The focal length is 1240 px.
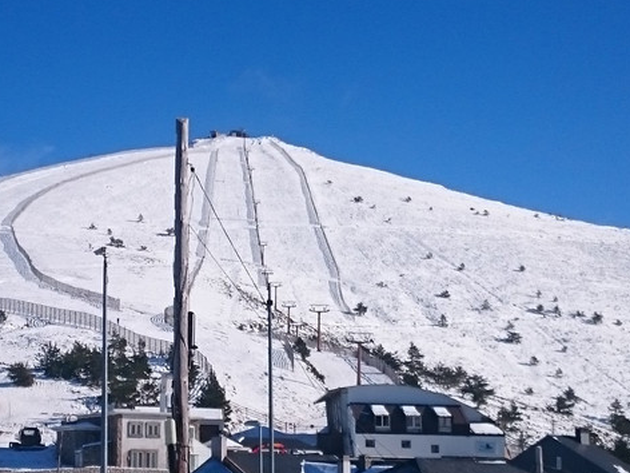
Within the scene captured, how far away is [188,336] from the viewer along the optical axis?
16.9 metres

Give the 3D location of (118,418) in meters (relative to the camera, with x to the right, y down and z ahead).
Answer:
(-11.37, 10.54, 71.32)

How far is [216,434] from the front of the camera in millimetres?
72718

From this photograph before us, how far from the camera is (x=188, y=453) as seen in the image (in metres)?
16.0

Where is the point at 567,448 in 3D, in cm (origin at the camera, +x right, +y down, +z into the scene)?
(1580, 1327, 7840)

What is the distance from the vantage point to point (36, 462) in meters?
69.6

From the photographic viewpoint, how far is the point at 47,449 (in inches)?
2841

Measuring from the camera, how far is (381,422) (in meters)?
78.0

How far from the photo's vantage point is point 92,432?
71.0 metres

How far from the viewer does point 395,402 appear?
262 ft

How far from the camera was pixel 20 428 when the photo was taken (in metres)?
77.7
